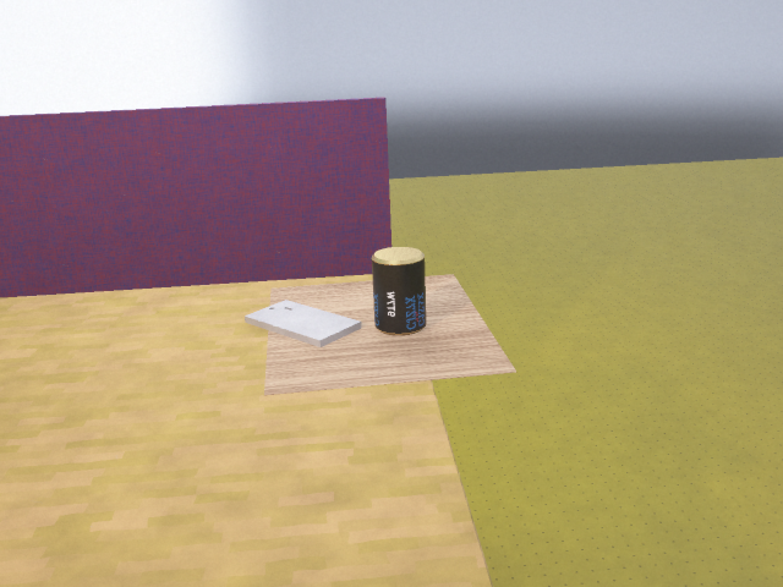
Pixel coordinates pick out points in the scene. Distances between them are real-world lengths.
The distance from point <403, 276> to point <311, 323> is 6.2 inches.
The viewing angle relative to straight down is 70 deg.
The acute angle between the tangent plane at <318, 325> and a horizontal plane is 0 deg.
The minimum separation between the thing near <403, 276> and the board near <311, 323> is 0.8 inches.
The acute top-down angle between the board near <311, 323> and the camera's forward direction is 49 deg.
